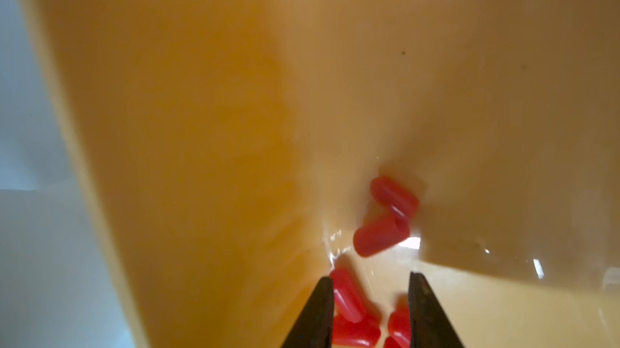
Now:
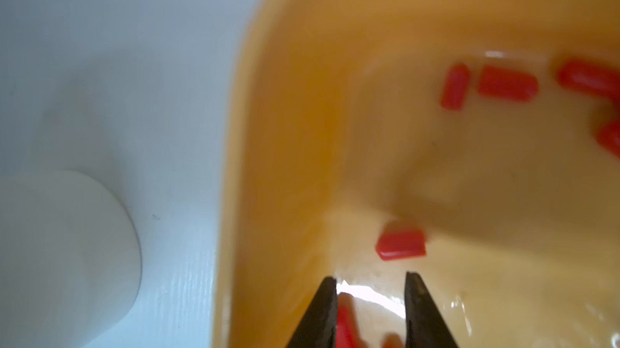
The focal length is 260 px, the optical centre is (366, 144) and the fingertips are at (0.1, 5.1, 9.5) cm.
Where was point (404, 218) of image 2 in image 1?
[396, 157]
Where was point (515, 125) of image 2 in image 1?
out of view
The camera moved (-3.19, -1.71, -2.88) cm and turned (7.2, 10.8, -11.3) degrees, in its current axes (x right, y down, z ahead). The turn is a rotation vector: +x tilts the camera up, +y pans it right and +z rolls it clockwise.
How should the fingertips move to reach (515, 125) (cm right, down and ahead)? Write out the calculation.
In image 1: out of view, so can't triangulate
Depth ≈ 11.7 cm
Right of the camera = (x - centre x) · depth / focal length = (515 - 366) · 11.7 / 260 = 6.7 cm
Down from the camera = (y - centre y) · depth / focal length = (125 - 144) · 11.7 / 260 = -0.9 cm
From the fingertips = (right, down, depth) - fingertips = (6.7, -0.9, 11.7) - (0.1, 5.1, 9.5) = (6.6, -6.0, 2.2) cm
Would closing now pinch that exact spot? no
